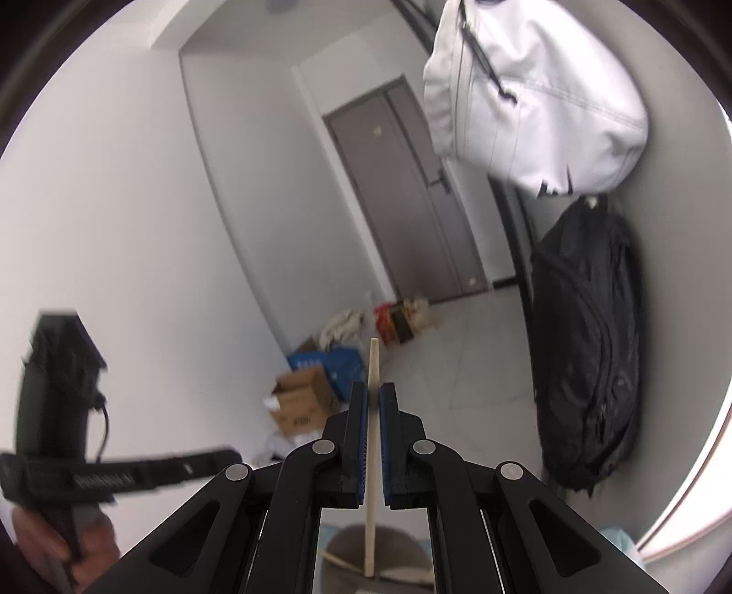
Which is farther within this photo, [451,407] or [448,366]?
[448,366]

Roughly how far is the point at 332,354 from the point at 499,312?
116.7 centimetres

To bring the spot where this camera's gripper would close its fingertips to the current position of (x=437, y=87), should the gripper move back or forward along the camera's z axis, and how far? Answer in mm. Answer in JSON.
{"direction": "forward", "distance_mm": 47}

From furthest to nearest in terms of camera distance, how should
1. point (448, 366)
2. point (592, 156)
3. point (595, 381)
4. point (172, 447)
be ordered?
1. point (448, 366)
2. point (172, 447)
3. point (595, 381)
4. point (592, 156)

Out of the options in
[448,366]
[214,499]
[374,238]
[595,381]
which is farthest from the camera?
[374,238]

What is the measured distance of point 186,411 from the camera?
0.84 metres

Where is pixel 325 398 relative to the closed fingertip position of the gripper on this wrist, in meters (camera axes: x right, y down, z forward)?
(-0.211, 0.309, 1.020)

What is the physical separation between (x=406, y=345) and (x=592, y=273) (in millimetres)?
1686

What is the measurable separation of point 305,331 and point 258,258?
19.73 inches

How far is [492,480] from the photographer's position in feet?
0.22

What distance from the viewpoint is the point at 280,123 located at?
168.7 centimetres

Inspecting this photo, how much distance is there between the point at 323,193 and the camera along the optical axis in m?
2.04

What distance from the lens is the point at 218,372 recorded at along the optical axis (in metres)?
1.02

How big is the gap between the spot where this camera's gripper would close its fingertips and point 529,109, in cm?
25.6

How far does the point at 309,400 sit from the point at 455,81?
3.656ft

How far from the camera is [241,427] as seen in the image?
1037 millimetres

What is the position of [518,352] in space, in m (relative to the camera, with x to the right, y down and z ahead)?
(0.736, 0.184, 1.305)

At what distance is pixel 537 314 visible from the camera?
0.41 m

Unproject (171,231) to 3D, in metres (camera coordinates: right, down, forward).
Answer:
(-0.840, -0.355, 0.908)

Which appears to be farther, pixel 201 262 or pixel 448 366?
pixel 448 366

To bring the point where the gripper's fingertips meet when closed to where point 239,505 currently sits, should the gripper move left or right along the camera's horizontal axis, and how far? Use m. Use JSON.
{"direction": "left", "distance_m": 0.036}

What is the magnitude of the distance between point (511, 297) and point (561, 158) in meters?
1.97

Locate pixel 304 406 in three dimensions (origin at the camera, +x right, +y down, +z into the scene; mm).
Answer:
(-288, 368, 1096)

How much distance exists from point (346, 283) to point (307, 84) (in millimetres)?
2069

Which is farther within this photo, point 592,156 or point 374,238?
point 374,238

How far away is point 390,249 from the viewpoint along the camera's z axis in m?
2.50

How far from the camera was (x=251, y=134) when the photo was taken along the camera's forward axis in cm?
141.6
